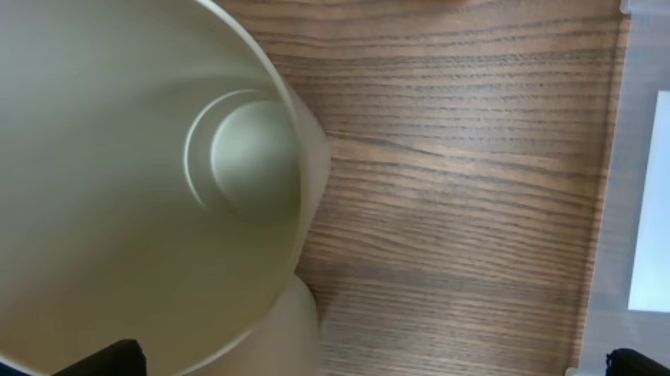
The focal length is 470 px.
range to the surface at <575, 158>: 25 cm
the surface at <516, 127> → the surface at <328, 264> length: 13 cm
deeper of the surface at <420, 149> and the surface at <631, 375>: the surface at <420, 149>
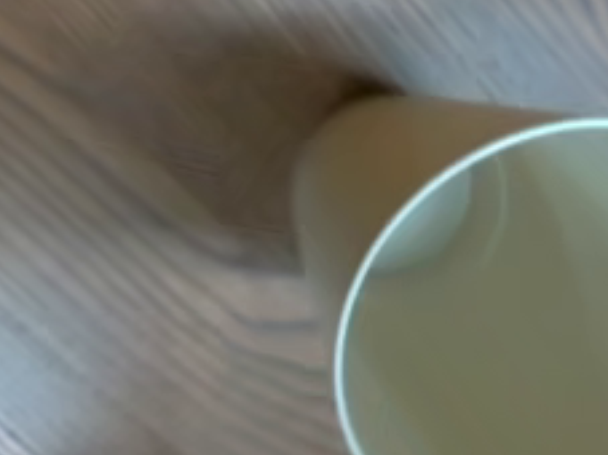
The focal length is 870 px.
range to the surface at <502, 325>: 28 cm
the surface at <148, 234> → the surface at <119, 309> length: 3 cm
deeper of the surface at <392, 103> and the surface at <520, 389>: the surface at <392, 103>
